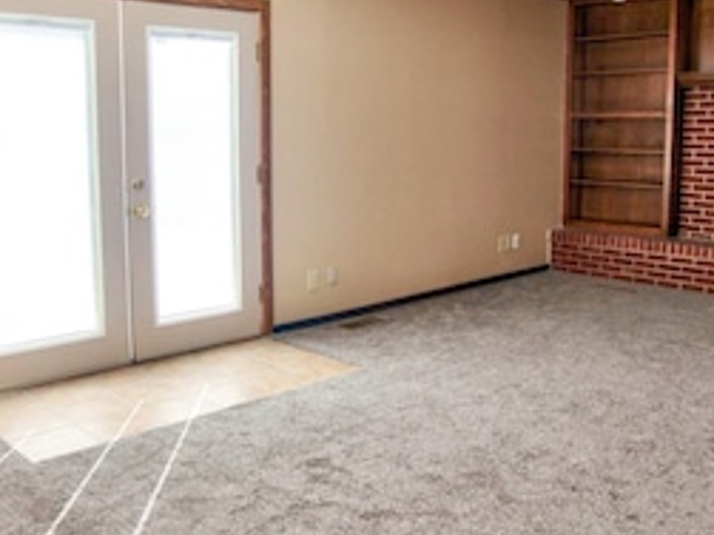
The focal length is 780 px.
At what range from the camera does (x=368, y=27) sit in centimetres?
503

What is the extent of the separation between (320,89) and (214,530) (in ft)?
9.88

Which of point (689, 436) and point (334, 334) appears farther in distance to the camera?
point (334, 334)

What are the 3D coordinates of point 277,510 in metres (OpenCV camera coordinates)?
(-0.27, 0.80, 2.65)

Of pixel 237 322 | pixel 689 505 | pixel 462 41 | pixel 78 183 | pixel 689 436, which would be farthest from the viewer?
pixel 462 41

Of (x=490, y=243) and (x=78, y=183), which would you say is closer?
(x=78, y=183)

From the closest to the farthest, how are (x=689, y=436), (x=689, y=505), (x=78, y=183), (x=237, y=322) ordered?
(x=689, y=505) < (x=689, y=436) < (x=78, y=183) < (x=237, y=322)

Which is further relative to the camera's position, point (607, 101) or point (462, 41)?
point (607, 101)

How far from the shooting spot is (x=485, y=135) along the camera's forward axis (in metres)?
6.05

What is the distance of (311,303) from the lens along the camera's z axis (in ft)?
16.3

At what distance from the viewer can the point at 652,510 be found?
104 inches

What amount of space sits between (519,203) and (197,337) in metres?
3.18

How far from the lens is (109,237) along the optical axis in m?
3.98

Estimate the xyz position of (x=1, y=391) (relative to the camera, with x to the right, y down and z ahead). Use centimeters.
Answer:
(-170, 58, 373)

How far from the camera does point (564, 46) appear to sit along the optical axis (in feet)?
22.0

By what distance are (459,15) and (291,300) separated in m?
2.50

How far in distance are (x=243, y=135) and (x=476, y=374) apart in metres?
1.86

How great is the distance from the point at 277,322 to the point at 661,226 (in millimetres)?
3452

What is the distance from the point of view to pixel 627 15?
6521mm

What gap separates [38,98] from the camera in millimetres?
3677

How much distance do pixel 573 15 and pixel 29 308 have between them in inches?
202

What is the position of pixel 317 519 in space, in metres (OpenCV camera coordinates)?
(-0.13, 0.81, 2.59)

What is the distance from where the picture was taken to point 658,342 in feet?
15.2
